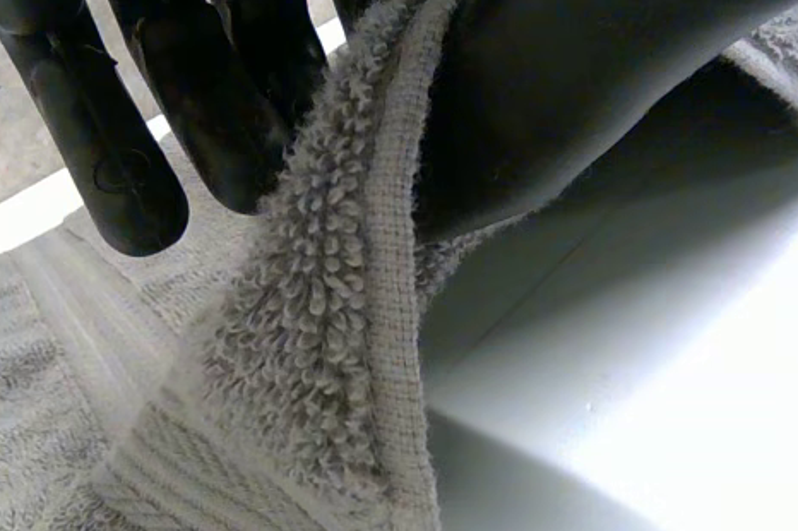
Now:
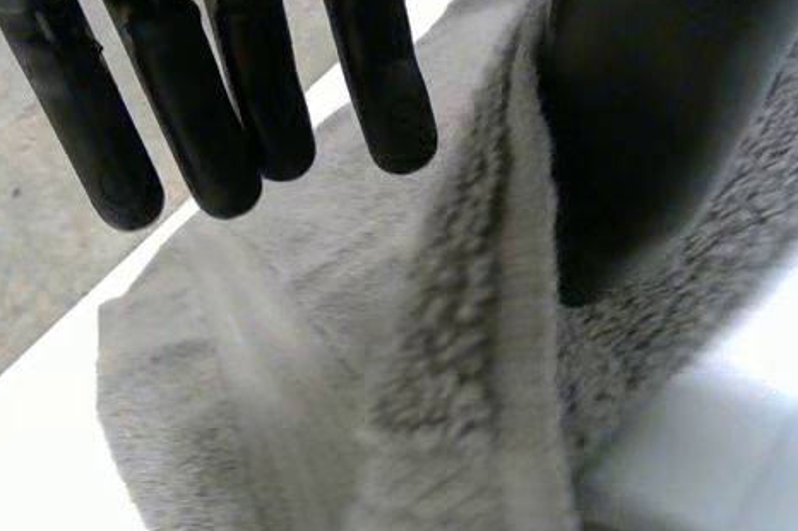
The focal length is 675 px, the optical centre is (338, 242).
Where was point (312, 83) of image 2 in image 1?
hidden
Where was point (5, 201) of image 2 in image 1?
out of view
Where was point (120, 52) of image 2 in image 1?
out of view
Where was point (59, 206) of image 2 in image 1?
out of view
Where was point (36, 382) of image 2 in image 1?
out of view
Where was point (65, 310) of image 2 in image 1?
out of view
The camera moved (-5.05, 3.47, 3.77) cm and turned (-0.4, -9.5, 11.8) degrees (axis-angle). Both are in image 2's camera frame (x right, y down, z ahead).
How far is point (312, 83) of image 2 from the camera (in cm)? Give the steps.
In image 1: hidden, so can't triangulate
Depth by eye ≈ 66.8 cm
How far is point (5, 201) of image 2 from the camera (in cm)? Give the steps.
In image 1: out of view, so can't triangulate
Depth by eye ≈ 54.0 cm
